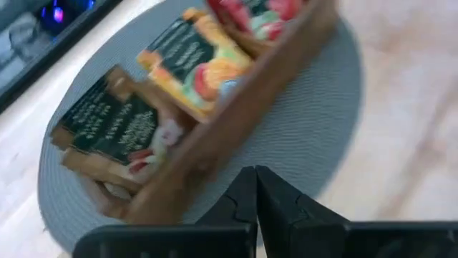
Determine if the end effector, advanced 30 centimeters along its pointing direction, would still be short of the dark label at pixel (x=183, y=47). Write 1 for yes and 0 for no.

0

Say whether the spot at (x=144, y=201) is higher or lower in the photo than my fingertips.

Lower.

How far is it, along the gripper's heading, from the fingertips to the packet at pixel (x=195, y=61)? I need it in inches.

4.0 inches.

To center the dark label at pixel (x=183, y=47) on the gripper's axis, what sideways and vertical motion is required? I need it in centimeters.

Left 5.0 centimeters and up 5.5 centimeters.

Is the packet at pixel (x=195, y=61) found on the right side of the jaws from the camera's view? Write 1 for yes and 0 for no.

0

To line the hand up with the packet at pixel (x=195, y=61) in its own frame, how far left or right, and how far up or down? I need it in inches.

Left 1.6 inches and up 1.7 inches.

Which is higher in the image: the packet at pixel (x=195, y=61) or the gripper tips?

The packet at pixel (x=195, y=61).

